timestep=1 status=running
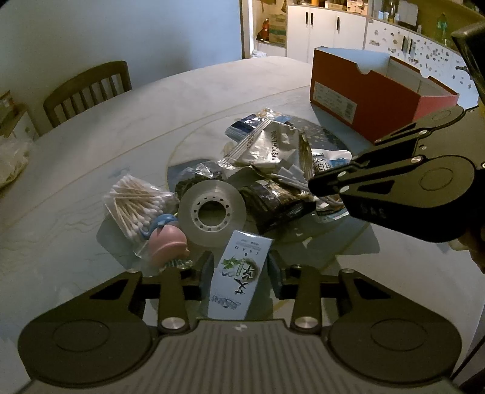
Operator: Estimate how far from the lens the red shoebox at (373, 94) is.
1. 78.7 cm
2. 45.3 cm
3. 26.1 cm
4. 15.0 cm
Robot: 3
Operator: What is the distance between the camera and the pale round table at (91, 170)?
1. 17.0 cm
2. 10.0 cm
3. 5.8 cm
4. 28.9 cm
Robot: 4
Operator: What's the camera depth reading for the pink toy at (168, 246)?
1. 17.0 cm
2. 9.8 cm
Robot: 1
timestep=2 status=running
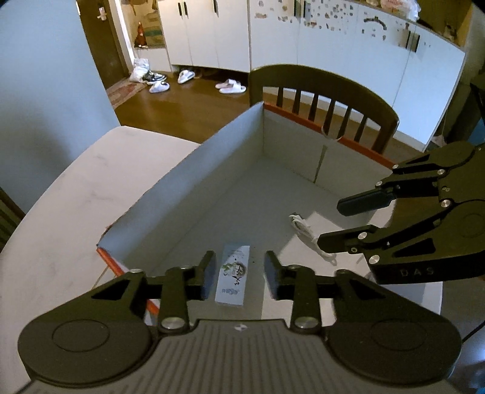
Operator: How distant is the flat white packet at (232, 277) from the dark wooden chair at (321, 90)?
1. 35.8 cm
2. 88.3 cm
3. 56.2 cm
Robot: 3
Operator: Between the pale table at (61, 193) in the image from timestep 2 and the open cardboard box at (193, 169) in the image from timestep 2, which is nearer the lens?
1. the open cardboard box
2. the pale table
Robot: 1
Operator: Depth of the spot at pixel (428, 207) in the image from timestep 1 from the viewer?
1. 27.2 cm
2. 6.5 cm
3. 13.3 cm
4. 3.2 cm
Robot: 2
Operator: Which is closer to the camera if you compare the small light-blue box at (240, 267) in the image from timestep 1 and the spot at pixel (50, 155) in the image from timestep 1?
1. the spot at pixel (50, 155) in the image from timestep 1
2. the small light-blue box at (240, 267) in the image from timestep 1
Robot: 2
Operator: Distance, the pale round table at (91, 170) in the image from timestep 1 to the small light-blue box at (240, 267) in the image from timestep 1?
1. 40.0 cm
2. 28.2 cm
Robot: 2
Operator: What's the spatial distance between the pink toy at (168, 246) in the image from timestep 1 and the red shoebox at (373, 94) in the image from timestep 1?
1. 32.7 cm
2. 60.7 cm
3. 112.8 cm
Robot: 1
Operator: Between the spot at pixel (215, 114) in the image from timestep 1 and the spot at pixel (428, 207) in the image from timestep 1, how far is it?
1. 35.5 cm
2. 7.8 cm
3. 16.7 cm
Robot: 1
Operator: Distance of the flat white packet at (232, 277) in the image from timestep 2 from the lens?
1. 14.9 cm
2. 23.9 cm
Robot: 2
